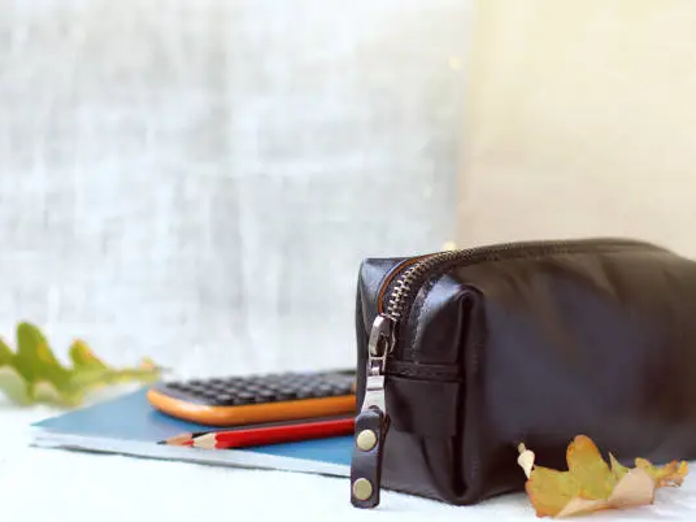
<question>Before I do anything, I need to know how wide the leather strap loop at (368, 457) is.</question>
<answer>1.0 centimeters</answer>
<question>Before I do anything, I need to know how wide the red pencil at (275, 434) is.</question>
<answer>0.6 centimeters</answer>
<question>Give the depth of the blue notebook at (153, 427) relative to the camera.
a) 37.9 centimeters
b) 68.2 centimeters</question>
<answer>b</answer>
